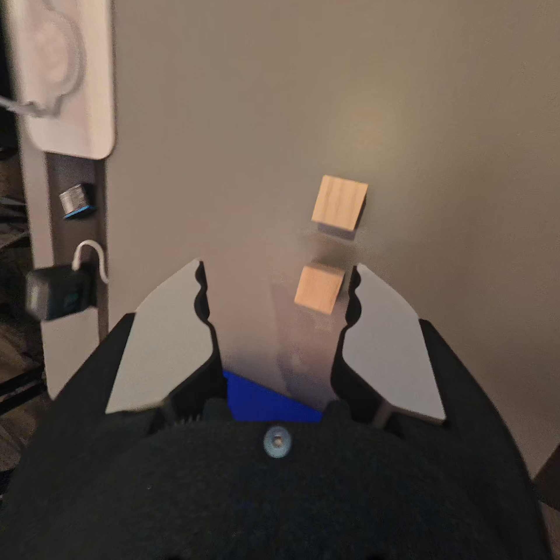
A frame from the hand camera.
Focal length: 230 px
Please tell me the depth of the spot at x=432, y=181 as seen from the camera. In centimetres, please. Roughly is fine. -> 21 cm
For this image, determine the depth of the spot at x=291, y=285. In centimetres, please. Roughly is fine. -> 28 cm
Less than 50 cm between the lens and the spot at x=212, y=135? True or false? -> true
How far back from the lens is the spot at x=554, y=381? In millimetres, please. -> 214 mm
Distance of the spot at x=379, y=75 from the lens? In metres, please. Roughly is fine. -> 0.20 m
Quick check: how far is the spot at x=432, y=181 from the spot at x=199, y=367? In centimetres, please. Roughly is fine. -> 24 cm
